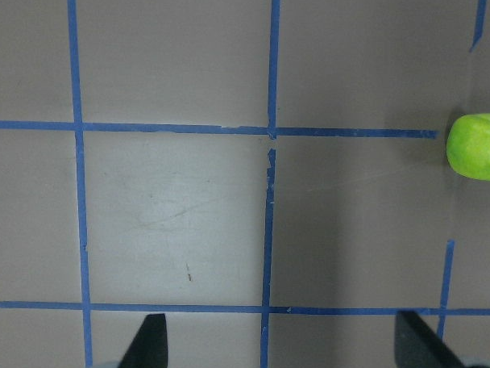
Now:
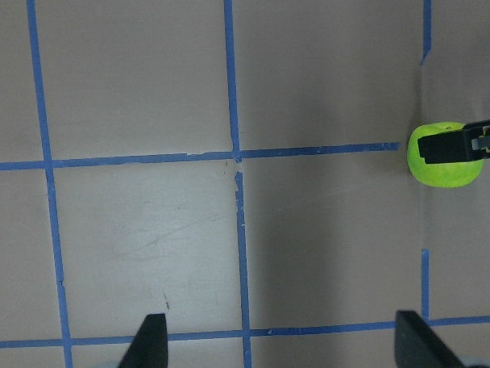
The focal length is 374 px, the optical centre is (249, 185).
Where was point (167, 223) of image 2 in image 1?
[195, 196]
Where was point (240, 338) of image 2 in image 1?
[259, 314]
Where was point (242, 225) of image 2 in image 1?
[271, 203]
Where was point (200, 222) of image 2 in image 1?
[229, 197]
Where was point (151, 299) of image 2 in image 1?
[174, 269]
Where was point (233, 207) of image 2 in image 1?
[263, 184]
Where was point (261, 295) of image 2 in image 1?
[284, 274]
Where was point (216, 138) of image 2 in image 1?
[252, 112]
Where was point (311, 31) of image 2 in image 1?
[360, 7]
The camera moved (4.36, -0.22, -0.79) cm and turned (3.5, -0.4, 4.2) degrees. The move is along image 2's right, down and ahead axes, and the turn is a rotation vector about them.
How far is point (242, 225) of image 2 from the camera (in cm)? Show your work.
Match in image 1: (271, 203)
Lens distortion: small
Corrected for the turn = (271, 203) rotated by (-3.5, 0.4, -4.2) degrees = (276, 224)
Parallax in x = 276 - 242 = 34 px
Pixels from centre = 276 - 249 = 27 px
Depth = (focal length × move right - pixels from centre × move ahead) / parallax = (374 × 4.36 - 27 × (-0.79)) / 34 = (1630.64 - (-21.33)) / 34 = 1651.97 / 34 = 48.6 cm
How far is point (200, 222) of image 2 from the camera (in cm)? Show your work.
Match in image 1: (229, 197)
Lens distortion: small
Corrected for the turn = (229, 197) rotated by (-3.5, 0.4, -4.2) degrees = (233, 221)
Parallax in x = 233 - 200 = 33 px
Pixels from centre = 233 - 249 = -16 px
Depth = (focal length × move right - pixels from centre × move ahead) / parallax = (374 × 4.36 - (-16) × (-0.79)) / 33 = (1630.64 - 12.64) / 33 = 1618 / 33 = 49.0 cm
